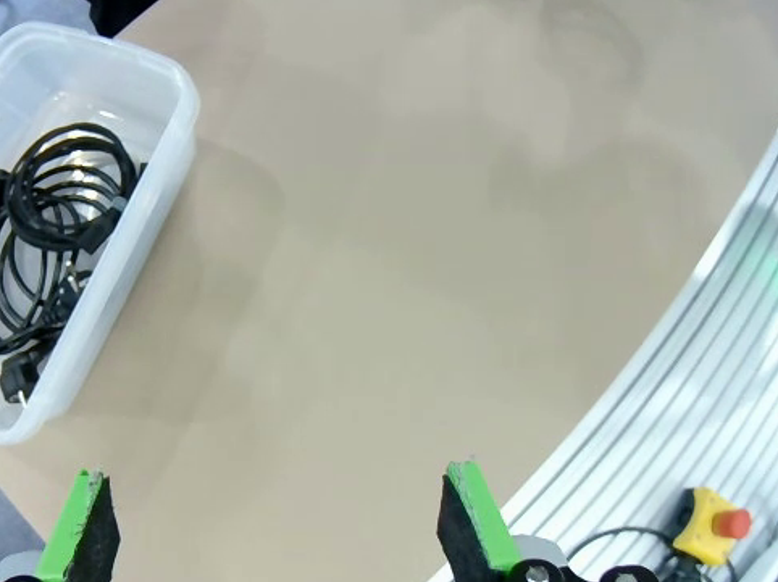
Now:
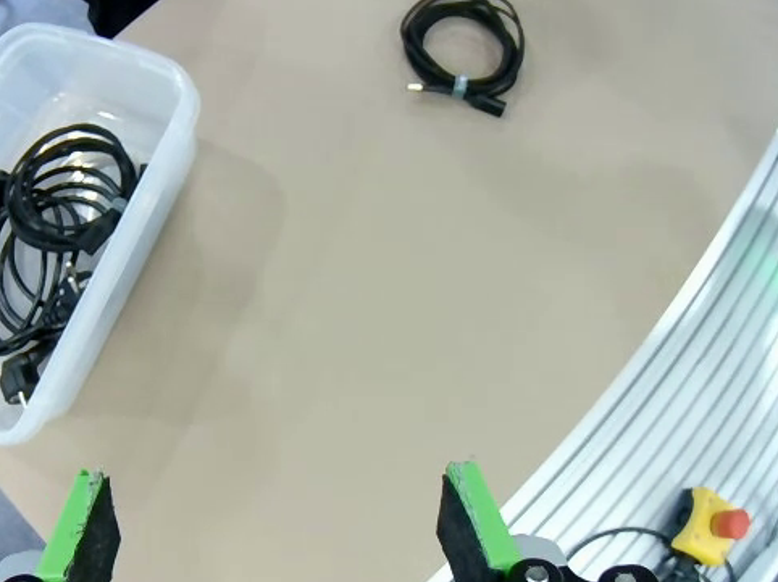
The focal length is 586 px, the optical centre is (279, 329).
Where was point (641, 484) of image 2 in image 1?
[642, 484]
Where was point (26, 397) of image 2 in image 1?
[26, 396]
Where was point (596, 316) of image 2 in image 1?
[597, 316]
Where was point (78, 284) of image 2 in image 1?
[78, 283]
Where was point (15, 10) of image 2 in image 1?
[16, 9]
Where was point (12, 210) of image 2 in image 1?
[12, 209]
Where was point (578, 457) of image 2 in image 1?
[579, 456]
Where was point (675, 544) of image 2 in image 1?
[676, 544]
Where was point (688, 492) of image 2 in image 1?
[689, 492]
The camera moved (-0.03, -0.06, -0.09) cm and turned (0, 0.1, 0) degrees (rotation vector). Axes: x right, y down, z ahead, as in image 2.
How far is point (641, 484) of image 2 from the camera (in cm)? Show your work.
Same point in image 1: (642, 484)
Lens distortion: too large to triangulate
Estimated depth ~ 60.8 cm
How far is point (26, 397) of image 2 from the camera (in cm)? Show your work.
Same point in image 1: (26, 396)
Lens distortion: too large to triangulate
Estimated depth ~ 48.1 cm
